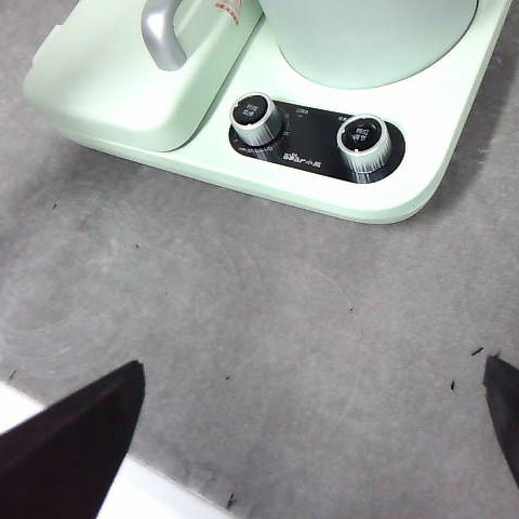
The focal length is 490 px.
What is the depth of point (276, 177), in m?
0.34
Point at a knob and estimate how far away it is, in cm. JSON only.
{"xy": [256, 118], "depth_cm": 34.0}
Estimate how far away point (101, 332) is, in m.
0.39
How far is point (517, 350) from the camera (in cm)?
30.7
